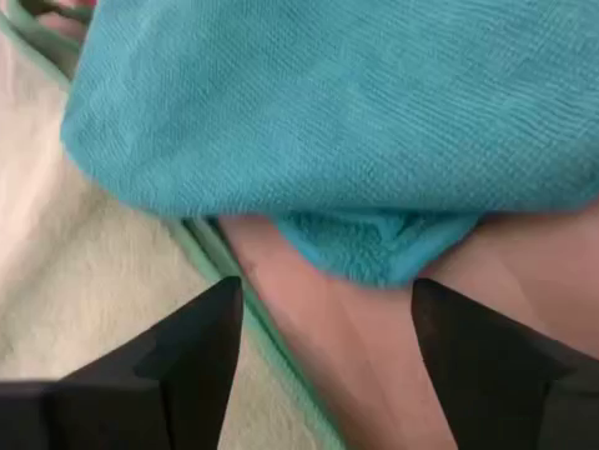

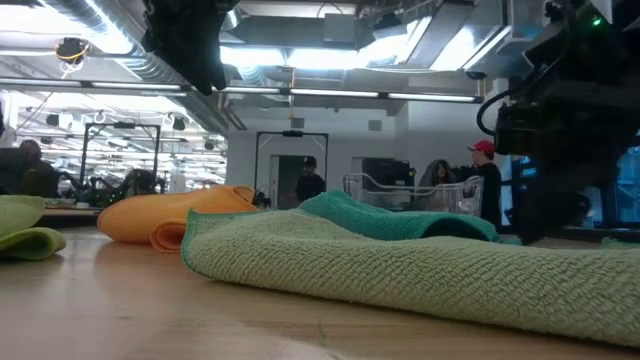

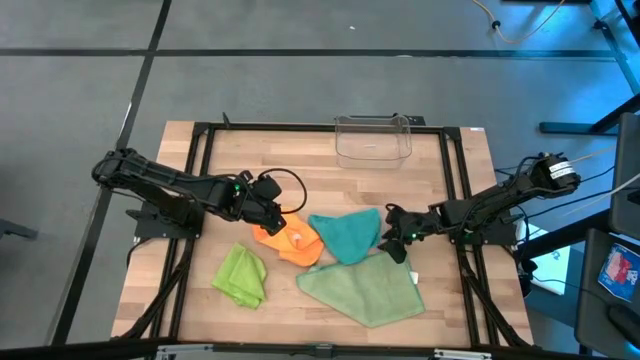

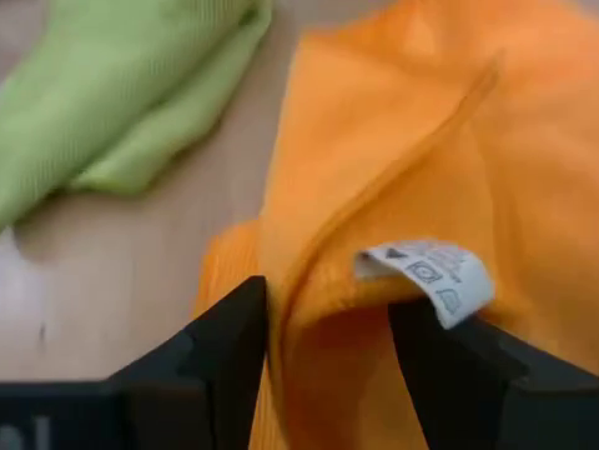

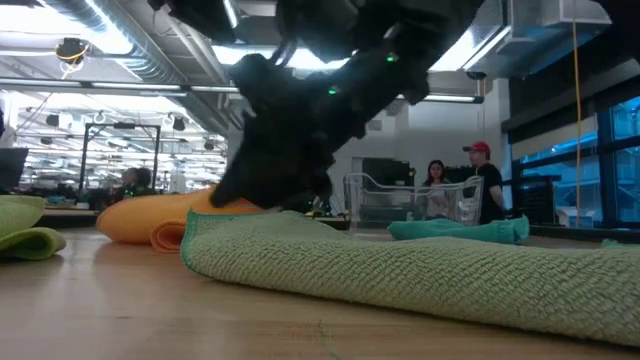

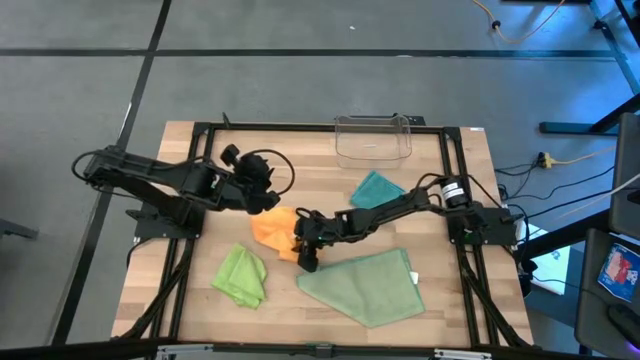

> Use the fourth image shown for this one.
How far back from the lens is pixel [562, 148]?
about 12.8 cm
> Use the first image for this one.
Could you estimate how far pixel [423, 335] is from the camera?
about 9.8 cm
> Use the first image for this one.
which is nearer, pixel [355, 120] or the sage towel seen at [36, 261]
pixel [355, 120]
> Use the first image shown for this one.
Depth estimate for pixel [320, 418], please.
about 12.3 cm
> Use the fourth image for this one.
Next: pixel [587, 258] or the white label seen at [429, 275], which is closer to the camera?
the white label seen at [429, 275]
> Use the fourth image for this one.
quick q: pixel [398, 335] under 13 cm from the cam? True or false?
true
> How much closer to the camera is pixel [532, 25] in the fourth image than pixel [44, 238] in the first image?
3.6 cm
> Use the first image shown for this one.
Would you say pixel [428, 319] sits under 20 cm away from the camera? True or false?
true
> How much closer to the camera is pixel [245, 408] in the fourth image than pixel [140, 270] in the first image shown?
9.0 cm
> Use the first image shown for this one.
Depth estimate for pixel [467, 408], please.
about 8.0 cm
